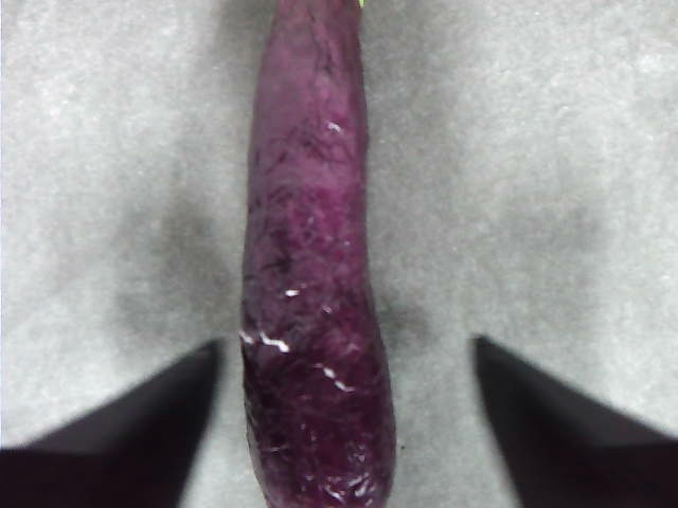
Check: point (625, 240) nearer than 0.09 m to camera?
no
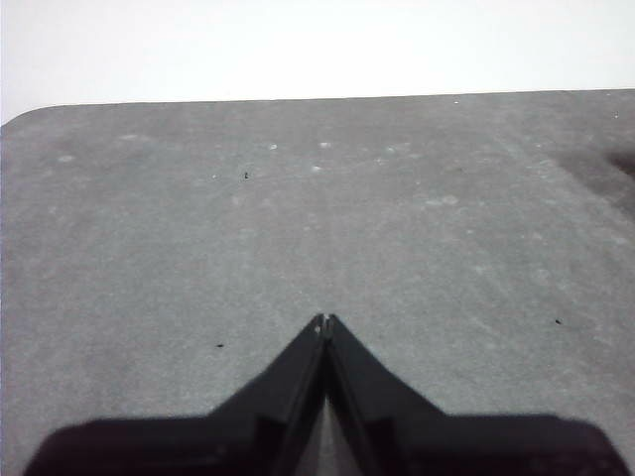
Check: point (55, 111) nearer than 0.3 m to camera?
no
